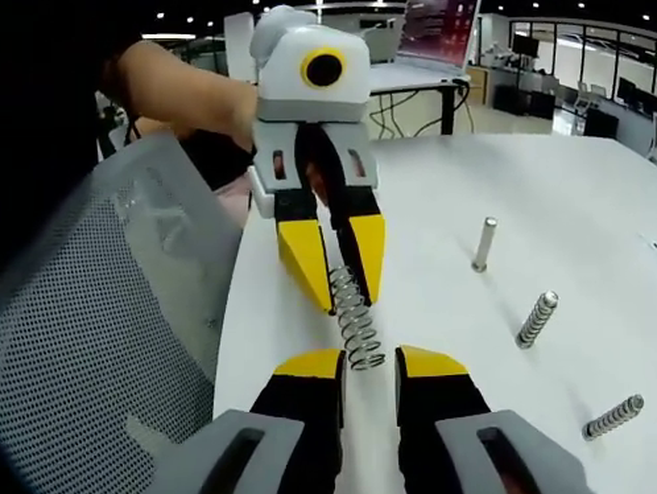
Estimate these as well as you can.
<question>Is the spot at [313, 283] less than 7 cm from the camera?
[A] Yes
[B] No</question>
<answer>B</answer>
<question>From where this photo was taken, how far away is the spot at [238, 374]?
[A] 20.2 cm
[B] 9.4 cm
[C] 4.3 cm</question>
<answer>A</answer>
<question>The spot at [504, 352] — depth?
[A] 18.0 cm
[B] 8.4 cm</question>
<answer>A</answer>
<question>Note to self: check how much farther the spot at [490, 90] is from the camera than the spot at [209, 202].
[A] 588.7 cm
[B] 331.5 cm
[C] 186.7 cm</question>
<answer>B</answer>
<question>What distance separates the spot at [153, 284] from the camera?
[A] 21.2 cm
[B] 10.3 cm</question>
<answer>A</answer>
